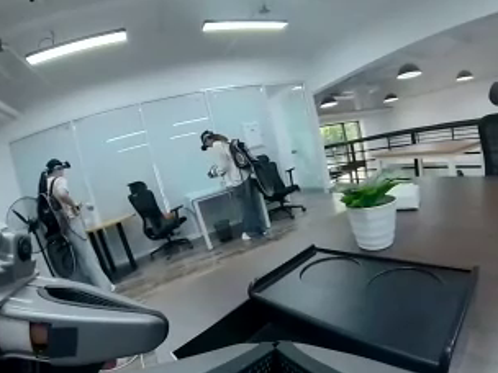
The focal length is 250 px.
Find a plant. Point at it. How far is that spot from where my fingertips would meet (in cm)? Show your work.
Where the fingertips would meet: at (264, 339), depth ~ 10.7 cm
Plant: at (367, 195), depth ~ 46.6 cm
Forward = object depth - fingertip depth = 46.6 - 10.7 = 35.9 cm
Right of the fingertips ~ 17.8 cm
Down from the fingertips ~ -10.6 cm
Total distance = sqrt(forward**2 + right**2 + down**2) = sqrt(35.9**2 + 17.8**2 + (-10.6)**2) = 41.4 cm
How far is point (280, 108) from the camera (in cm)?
440.0
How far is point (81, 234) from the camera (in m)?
2.30
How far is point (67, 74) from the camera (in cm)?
265.3
